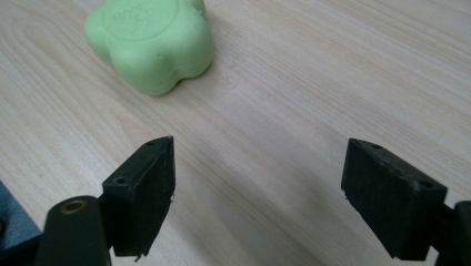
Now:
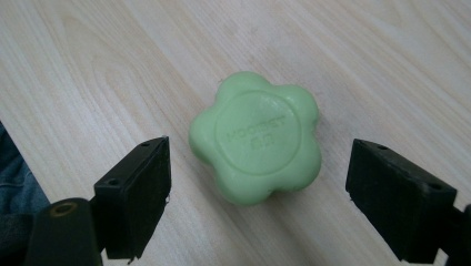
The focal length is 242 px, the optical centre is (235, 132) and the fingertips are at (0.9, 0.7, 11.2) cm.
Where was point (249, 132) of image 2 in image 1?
[132, 10]
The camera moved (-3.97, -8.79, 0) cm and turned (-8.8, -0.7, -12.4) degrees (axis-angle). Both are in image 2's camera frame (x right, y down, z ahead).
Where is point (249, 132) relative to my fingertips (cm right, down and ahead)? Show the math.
Match in image 1: (132, 10)
Lens distortion: small
Corrected for the turn = (132, 10) rotated by (8.8, 0.7, 12.4) degrees = (161, -62)
Parallax in y = -62 - 132 = -194 px
Pixels from centre = -62 - 132 = -194 px
Depth = (focal length * move down - pixels from centre * move ahead) / parallax = (242 * (-8.79) - (-194) * 0) / (-194) = (-2127.18 - 0) / (-194) = -2127.18 / (-194) = 11.0 cm
Right of the camera = (x - centre x) * depth / focal length = (249 - 235) * 11.0 / 242 = 0.6 cm
Down from the camera = (y - centre y) * depth / focal length = (132 - 132) * 11.0 / 242 = 0.0 cm
Offset = (right, down, depth) - fingertips = (0.6, 0.0, 11.0) - (0.9, 0.7, 11.2) = (-0.3, -0.7, -0.2) cm
Would closing now pinch that exact spot? yes
